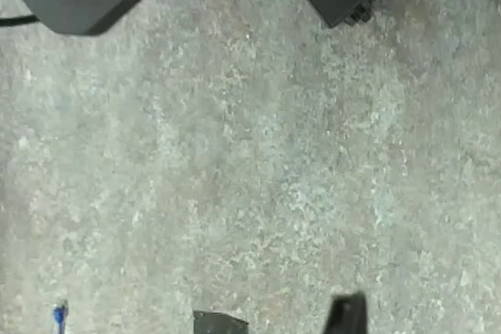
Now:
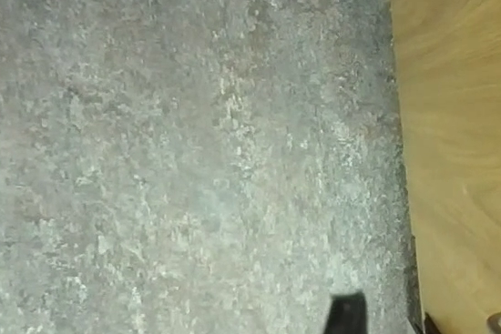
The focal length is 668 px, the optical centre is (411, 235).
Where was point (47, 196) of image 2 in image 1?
[431, 233]
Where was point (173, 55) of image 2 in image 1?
out of view
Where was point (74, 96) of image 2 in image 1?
[468, 159]
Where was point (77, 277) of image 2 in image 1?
[439, 300]
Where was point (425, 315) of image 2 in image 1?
out of view
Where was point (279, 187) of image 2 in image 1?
out of view
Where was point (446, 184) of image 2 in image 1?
out of view
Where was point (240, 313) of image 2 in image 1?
out of view
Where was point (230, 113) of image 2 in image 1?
out of view
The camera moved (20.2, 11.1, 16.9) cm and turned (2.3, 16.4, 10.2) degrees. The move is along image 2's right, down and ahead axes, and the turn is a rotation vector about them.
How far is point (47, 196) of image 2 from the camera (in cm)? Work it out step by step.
Same point in image 1: (431, 233)
Lens distortion: small
Corrected for the turn = (431, 233) rotated by (-2.3, -16.4, -10.2) degrees = (239, 274)
Shift in x = 239 - 47 = 192 px
Pixels from centre = 239 - 411 = -172 px
Depth = (focal length × move right - pixels from centre × move ahead) / shift = (668 × 20.2 - (-172) × 16.9) / 192 = (13493.6 - (-2906.8)) / 192 = 16400.4 / 192 = 85.4 cm
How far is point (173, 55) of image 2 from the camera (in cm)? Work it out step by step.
Same point in image 1: out of view, so can't triangulate
Estimated depth ≈ 84.8 cm
